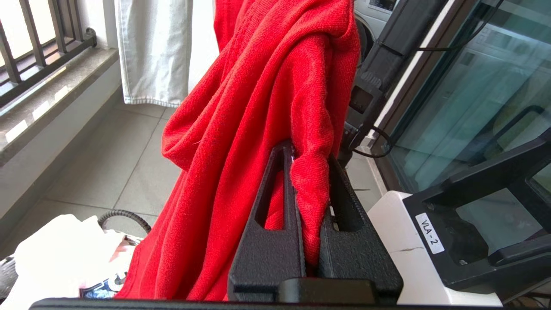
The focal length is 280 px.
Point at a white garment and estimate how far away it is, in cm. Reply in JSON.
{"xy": [153, 22], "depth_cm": 77.4}
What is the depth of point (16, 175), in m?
0.854
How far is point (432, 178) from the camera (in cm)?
167.6
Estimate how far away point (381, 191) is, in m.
1.610
